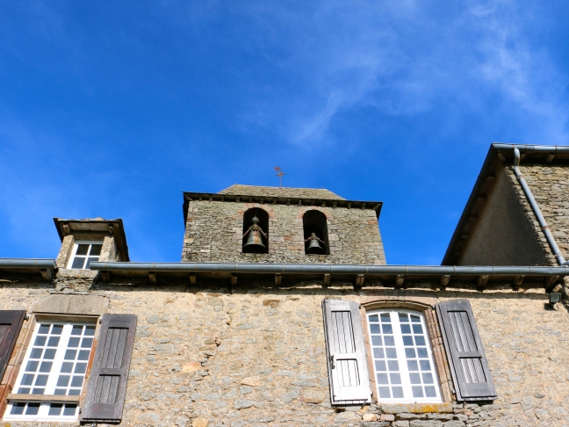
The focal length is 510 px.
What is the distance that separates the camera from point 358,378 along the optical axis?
656 centimetres

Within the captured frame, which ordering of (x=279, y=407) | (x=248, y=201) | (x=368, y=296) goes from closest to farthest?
(x=279, y=407)
(x=368, y=296)
(x=248, y=201)

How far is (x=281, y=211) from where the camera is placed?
512 inches

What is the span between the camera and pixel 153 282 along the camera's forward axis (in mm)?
7502

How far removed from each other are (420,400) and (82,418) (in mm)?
4149

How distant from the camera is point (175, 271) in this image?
7.40 metres

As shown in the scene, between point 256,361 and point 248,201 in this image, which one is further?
point 248,201

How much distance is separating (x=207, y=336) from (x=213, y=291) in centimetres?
77

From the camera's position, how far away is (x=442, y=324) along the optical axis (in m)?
7.16

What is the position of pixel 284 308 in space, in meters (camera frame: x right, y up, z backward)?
(0.01, -1.37, -7.32)

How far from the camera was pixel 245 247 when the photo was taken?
11.9 m

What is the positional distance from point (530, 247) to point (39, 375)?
7.81 meters

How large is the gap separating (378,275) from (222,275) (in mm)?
2322

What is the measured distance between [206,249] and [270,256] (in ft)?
4.90

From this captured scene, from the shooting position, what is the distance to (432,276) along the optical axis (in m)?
7.67

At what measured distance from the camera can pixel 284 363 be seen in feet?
21.9

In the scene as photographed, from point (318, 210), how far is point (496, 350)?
6.89m

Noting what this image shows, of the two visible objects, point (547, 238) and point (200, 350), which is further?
point (547, 238)

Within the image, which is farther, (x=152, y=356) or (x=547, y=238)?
(x=547, y=238)

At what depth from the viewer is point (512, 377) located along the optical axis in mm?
6659

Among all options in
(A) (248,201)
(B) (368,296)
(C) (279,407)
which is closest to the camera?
(C) (279,407)

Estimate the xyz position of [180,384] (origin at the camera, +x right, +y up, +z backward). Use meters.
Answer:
(-1.30, -2.13, -6.40)

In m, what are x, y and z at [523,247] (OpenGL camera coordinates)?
(4.27, -0.60, -9.00)
